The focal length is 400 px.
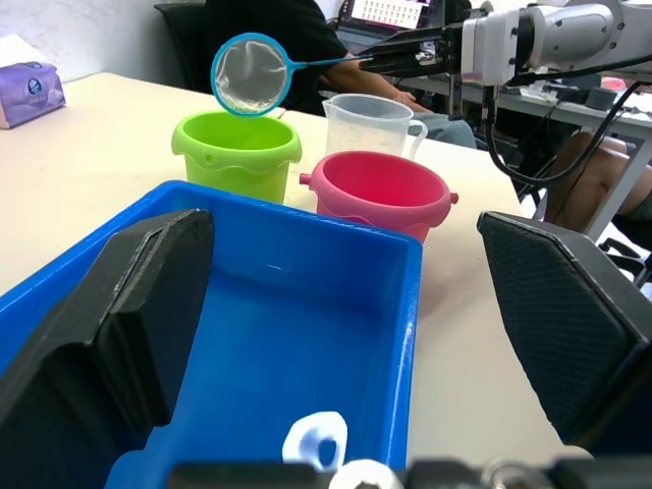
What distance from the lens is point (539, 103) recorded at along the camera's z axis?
40.55 inches

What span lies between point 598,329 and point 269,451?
18.7cm

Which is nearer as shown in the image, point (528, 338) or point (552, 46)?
point (528, 338)

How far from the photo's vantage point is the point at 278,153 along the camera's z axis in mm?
343

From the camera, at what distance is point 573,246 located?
0.071 metres

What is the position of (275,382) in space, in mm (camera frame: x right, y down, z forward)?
(-30, 84, 243)

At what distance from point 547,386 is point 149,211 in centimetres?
26.8

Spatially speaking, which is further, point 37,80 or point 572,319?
point 37,80

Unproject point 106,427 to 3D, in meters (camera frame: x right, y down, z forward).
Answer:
(-0.034, 0.029, 0.062)

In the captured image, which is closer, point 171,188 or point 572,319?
point 572,319

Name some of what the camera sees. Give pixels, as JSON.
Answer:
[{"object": "clear cup", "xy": [372, 121]}]

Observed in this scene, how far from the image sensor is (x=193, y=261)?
82mm

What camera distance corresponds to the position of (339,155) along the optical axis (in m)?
0.357

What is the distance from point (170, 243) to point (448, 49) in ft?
1.111

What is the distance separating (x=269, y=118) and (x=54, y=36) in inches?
22.17

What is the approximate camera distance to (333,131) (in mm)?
434

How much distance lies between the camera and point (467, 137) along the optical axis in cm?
85.5

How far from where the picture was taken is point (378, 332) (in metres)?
0.290
